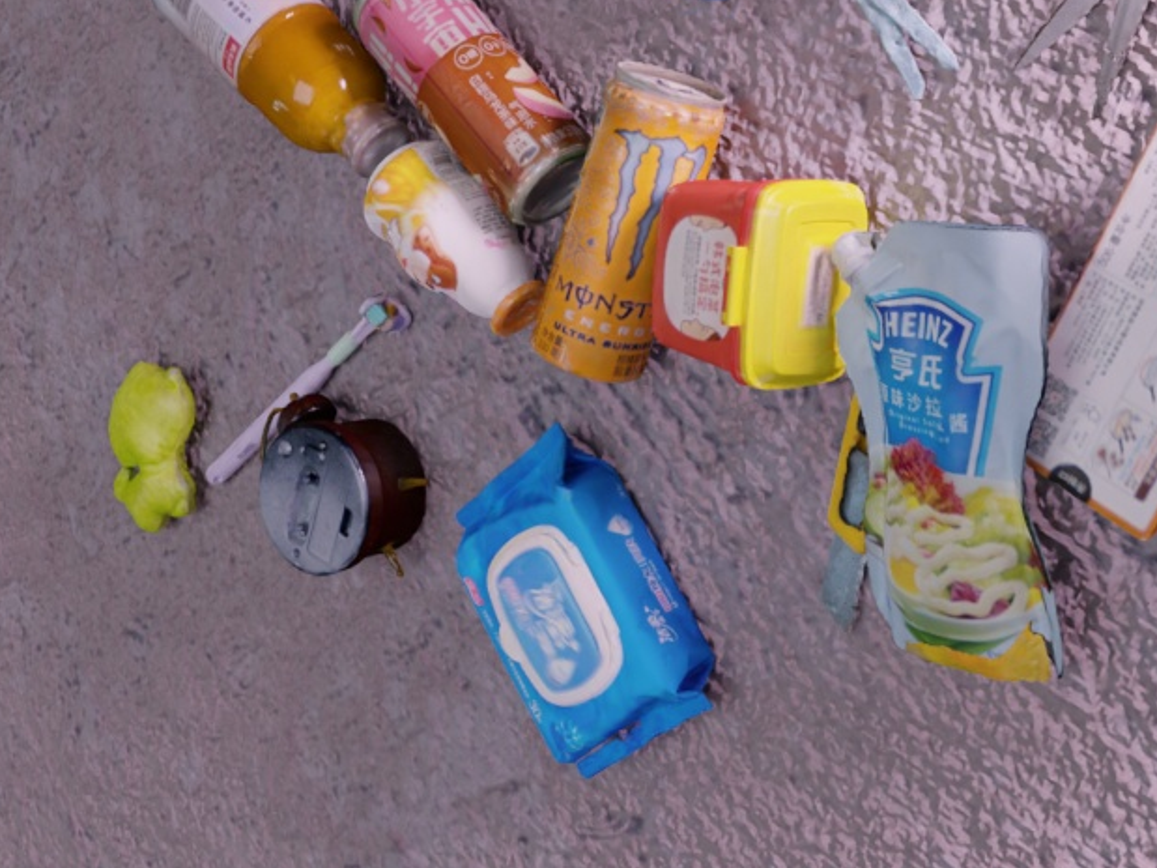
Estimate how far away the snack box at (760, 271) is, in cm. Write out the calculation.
Opposite edges: (654, 225), (871, 224)
Physical size ≈ 9.7 cm
Size in the image = √((871 - 654)² + (225 - 224)²) = 217 px
Focal length ≈ 1720 px
Distance = focal length × physical size / size in the image = 1720 × 9.7 / 217 = 76.9 cm
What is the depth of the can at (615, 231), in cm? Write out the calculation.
Opposite edges: (676, 71), (579, 377)
Physical size ≈ 15.2 cm
Size in the image = √((676 - 579)² + (377 - 71)²) = 321 px
Distance = focal length × physical size / size in the image = 1720 × 15.2 / 321 = 81.4 cm
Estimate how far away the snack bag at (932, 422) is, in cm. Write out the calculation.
Opposite edges: (934, 221), (946, 664)
Physical size ≈ 18.4 cm
Size in the image = √((946 - 934)² + (664 - 221)²) = 443 px
Distance = focal length × physical size / size in the image = 1720 × 18.4 / 443 = 71.4 cm
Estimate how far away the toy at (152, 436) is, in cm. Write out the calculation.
Opposite edges: (152, 362), (152, 532)
Physical size ≈ 10.3 cm
Size in the image = 532 - 362 = 170 px
Distance = focal length × physical size / size in the image = 1720 × 10.3 / 170 = 104.2 cm
